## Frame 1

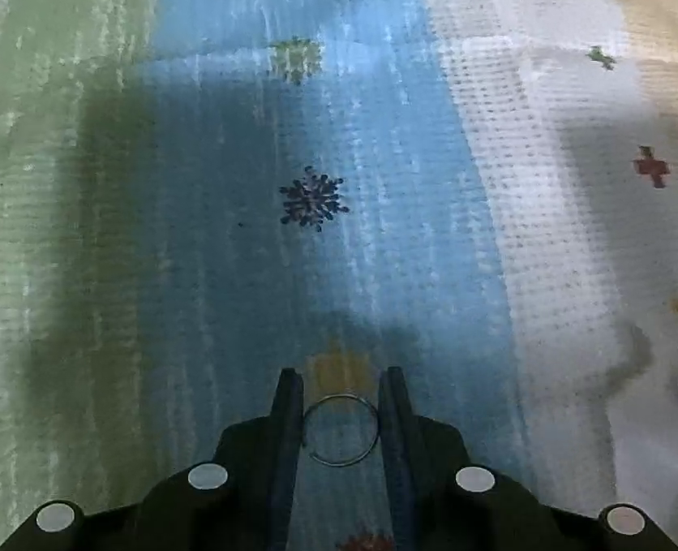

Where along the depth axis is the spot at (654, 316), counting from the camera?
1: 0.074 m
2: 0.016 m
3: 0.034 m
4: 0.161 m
4
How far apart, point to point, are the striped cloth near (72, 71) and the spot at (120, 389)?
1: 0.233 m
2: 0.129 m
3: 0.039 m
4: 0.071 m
2
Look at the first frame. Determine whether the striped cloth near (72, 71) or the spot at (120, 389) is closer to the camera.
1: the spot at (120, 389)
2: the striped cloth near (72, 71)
1
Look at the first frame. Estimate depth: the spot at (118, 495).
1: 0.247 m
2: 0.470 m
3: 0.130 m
3
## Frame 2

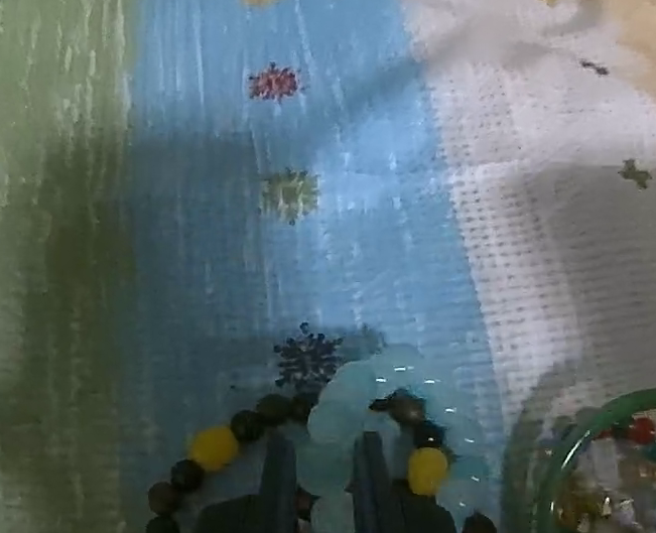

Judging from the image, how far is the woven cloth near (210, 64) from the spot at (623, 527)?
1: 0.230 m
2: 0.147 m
1
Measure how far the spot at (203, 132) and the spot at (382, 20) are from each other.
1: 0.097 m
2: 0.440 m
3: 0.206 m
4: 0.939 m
1
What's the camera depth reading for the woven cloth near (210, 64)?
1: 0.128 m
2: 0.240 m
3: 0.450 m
2
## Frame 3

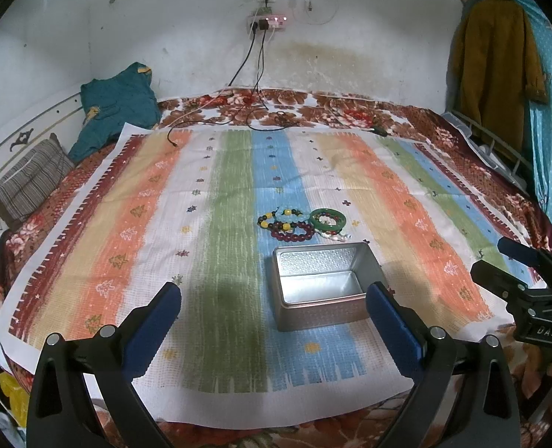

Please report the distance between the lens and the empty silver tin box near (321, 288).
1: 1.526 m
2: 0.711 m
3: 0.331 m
3
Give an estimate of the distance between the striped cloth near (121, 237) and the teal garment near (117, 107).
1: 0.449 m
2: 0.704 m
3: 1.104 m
2
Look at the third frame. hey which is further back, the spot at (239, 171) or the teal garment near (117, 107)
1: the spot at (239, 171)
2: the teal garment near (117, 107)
2
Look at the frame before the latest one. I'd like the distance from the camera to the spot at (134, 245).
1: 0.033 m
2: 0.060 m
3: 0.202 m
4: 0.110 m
3
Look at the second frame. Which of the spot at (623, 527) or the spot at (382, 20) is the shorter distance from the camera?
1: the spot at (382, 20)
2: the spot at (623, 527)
2
